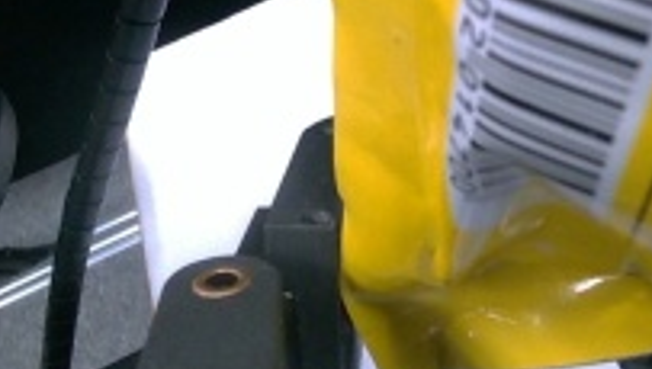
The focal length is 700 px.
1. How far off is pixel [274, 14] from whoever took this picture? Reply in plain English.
The z-distance from the camera to pixel [274, 14] is 14.9 inches.
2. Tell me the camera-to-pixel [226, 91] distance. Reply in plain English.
Relative to the camera, pixel [226, 91] sits at a depth of 13.7 inches.
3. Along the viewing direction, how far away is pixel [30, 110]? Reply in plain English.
Looking through the camera, pixel [30, 110] is about 46.4 inches away.
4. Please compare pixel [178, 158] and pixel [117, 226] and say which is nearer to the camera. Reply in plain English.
Between pixel [178, 158] and pixel [117, 226], the lens is nearest to pixel [178, 158].
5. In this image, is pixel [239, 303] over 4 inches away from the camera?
no
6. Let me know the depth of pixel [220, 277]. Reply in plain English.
Pixel [220, 277] appears at a camera distance of 3.0 inches.
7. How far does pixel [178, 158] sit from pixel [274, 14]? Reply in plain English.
A string stretched from pixel [274, 14] to pixel [178, 158] would measure 4.0 inches.
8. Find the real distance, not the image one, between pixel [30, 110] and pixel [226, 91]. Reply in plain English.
The vector from pixel [30, 110] to pixel [226, 91] has a length of 36.7 inches.
